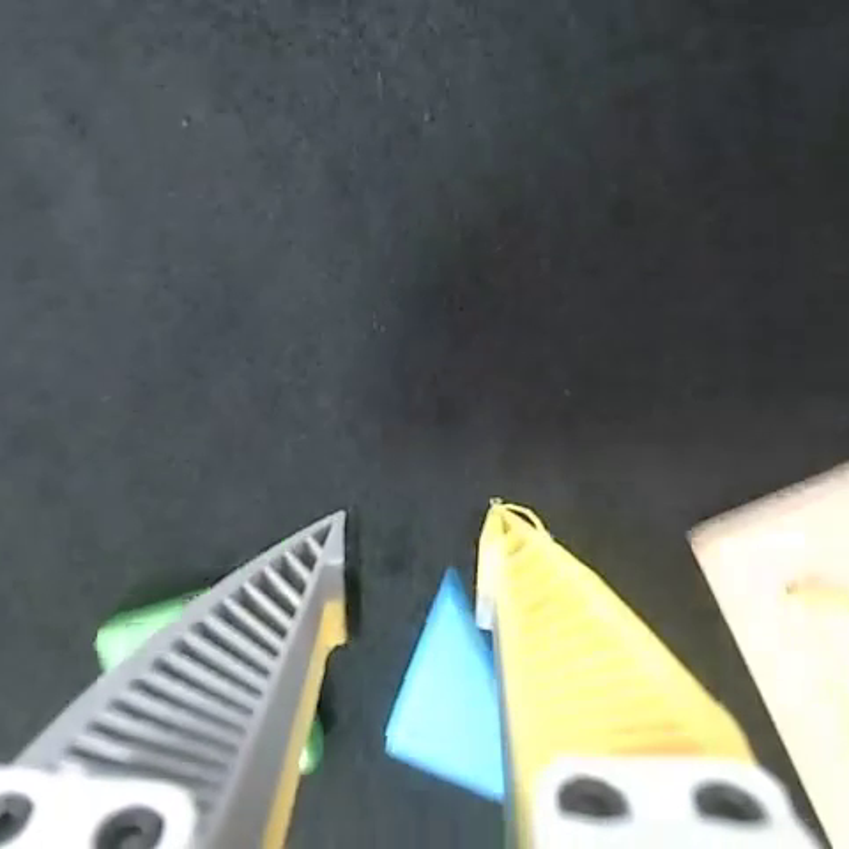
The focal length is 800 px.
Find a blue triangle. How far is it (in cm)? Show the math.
Position in the image: (446, 729)
Edges: (444, 575), (444, 779)
Apparent size = 779 − 575 = 204 px
True size ≈ 3.6 cm
Distance from the camera = focal length × true size / apparent size = 800 × 3.6 / 204 = 14.1 cm
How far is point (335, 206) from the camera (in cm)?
13.5
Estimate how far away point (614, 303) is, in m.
0.13
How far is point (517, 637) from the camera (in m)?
0.10
